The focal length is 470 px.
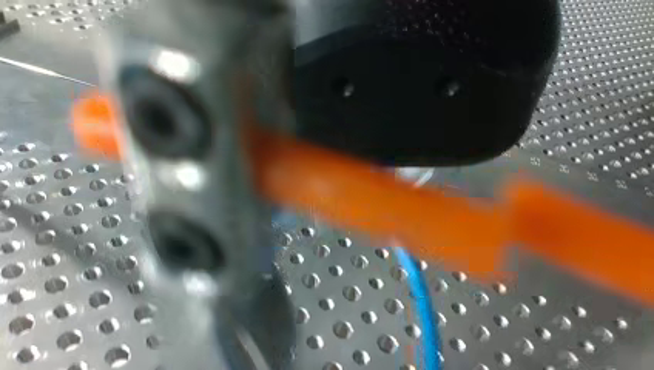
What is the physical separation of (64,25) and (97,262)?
0.808 ft

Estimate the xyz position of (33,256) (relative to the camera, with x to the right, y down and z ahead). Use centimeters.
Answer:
(-13.2, 2.5, 20.7)

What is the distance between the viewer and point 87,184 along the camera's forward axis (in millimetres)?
244

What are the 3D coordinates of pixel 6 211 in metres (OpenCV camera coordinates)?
(-0.154, 0.006, 0.223)

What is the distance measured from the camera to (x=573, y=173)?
32.7 centimetres

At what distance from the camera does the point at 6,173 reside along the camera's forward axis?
0.243 meters

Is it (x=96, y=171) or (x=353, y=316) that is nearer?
(x=353, y=316)

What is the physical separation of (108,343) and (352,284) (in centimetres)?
10.6

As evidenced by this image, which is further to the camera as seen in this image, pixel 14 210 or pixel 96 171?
pixel 96 171

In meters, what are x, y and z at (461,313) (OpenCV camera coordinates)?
(0.062, 0.055, 0.224)

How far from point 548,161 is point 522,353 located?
17.1 cm

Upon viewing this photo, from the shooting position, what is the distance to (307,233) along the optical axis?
0.248m

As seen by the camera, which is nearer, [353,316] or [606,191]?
[353,316]

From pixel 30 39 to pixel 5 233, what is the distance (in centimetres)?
19.4

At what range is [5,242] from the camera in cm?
21.1

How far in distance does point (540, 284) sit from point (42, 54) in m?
0.353

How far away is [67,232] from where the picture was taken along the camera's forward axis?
0.220 meters

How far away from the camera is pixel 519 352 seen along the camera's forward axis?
0.210m

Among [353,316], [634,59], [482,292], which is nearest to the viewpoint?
[353,316]

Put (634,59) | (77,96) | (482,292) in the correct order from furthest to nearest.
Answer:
(634,59), (77,96), (482,292)

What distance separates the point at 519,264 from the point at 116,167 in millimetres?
224

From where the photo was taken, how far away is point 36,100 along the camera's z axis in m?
0.290

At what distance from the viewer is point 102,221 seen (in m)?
0.229
